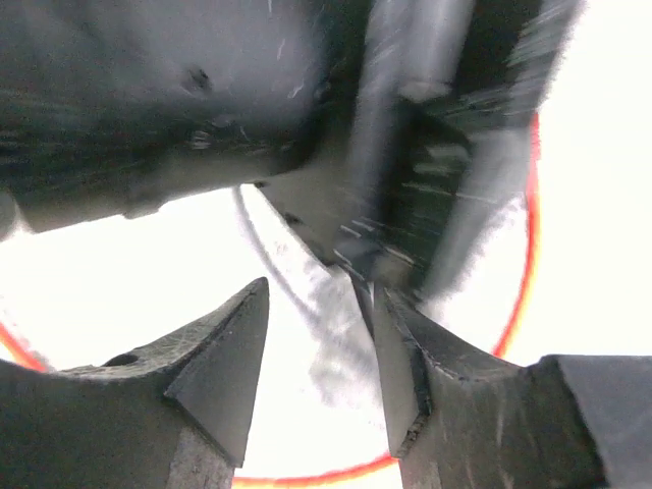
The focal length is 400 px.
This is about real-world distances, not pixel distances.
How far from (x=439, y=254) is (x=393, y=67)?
0.039 metres

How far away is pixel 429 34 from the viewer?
68 mm

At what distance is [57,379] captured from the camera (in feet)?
0.137

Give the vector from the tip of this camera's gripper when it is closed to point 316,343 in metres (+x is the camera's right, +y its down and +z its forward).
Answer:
(-0.003, 0.030, 0.042)

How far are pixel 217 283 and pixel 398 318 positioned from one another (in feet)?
0.378

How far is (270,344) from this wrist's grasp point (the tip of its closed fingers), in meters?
0.058

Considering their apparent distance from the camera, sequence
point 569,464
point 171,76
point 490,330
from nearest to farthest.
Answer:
point 569,464, point 171,76, point 490,330

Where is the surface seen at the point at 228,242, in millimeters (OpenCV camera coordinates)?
(-51, 0, 196)

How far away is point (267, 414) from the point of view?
190 mm

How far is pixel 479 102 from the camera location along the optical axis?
0.230 ft

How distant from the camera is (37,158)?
0.170 ft

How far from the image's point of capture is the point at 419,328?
0.098 m

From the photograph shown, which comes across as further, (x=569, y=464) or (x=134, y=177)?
(x=134, y=177)

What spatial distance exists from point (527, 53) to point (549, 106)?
15.3 cm

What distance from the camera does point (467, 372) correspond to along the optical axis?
0.225 feet

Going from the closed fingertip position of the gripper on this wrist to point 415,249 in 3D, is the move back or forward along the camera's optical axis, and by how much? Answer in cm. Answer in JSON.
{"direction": "back", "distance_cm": 5.8}

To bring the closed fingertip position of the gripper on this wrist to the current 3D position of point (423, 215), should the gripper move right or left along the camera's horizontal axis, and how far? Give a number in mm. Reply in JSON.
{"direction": "right", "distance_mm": 25}

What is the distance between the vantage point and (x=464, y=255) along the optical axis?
0.285ft

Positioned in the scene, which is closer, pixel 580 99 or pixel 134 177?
pixel 134 177

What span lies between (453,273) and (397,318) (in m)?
0.023

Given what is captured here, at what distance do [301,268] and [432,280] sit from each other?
109 mm

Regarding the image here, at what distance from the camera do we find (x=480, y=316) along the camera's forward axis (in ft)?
0.619

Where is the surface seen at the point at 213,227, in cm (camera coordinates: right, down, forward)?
(-5.9, -0.7, 19.6)

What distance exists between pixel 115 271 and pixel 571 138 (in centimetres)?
23.2

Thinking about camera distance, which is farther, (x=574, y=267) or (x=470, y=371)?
(x=574, y=267)

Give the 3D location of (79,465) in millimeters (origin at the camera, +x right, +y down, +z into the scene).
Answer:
(-30, 27, 47)

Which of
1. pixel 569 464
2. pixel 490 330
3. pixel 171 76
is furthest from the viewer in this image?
pixel 490 330
